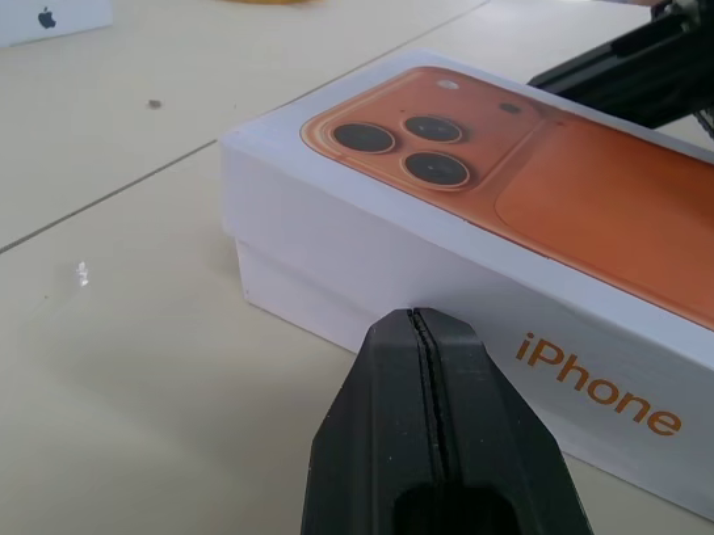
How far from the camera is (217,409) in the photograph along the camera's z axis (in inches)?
4.56

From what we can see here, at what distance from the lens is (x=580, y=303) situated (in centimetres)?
8.4

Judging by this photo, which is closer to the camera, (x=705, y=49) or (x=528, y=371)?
(x=528, y=371)

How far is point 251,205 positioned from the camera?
0.377 feet

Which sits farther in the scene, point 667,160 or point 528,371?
point 667,160

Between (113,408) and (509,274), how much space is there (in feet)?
0.296

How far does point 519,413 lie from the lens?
6.6cm

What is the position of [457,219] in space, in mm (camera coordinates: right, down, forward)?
(19, -9, 98)

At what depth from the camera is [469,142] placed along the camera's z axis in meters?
0.126

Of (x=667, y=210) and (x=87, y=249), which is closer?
(x=667, y=210)

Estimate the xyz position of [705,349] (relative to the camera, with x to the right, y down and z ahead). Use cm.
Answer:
(5.5, 1.3, 8.0)

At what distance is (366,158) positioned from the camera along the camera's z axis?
112 mm

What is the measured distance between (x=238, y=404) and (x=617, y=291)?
0.082m

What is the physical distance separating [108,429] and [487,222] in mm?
91

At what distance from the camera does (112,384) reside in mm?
121

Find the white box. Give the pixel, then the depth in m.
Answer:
(299, 307), 0.130 m

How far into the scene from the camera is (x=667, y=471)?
9.6 cm

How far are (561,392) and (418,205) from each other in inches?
1.77
